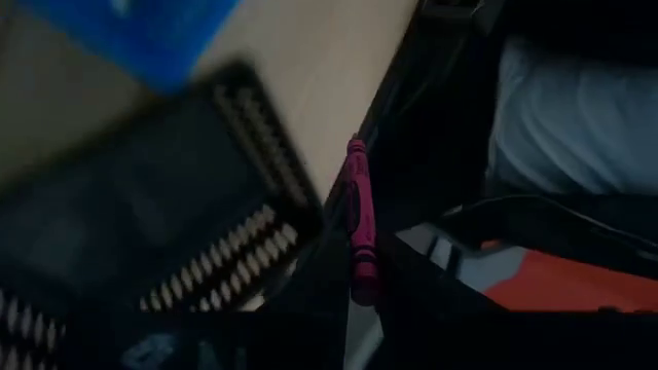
Prompt: What's the distance from my viewpoint to pixel (222, 154)?
A: 20.1 cm B: 4.5 cm C: 42.4 cm D: 9.6 cm
Response: A: 20.1 cm

Prompt: Tell which is farther away: pixel (34, 253) or pixel (170, 224).
A: pixel (170, 224) B: pixel (34, 253)
Response: A: pixel (170, 224)

Prompt: Give me the difference in range between pixel (337, 216) and the pink crayon at (359, 221), the first being farther.
A: 9.3 cm B: 18.5 cm
Response: B: 18.5 cm

Prompt: how far apart the pink crayon at (359, 221) and pixel (118, 229)
A: 14.9 cm B: 7.0 cm
Response: A: 14.9 cm

Prompt: distance from camera to pixel (62, 77)?
A: 3.2 cm B: 6.8 cm C: 14.4 cm D: 30.8 cm
Response: C: 14.4 cm

